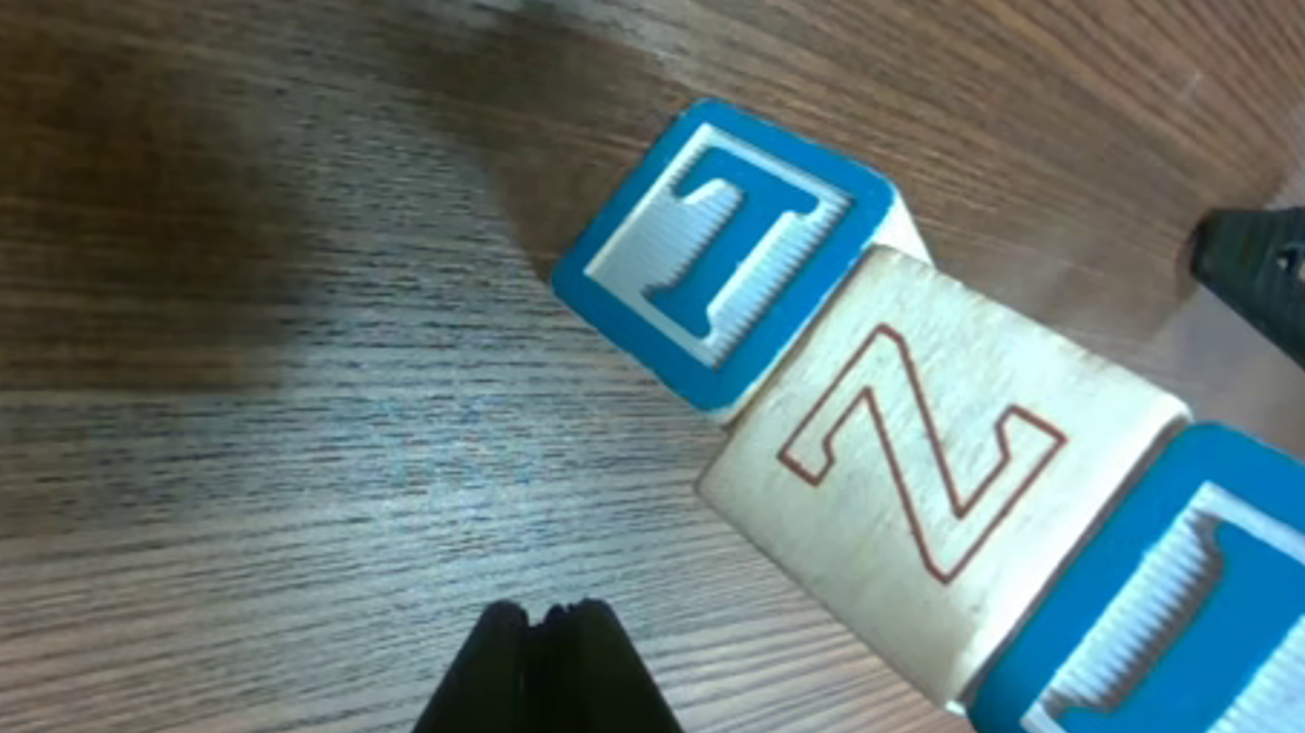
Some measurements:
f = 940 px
> Check whether the width of the blue-framed cube at (702,271) is under 2 inches. Return a boolean.
True
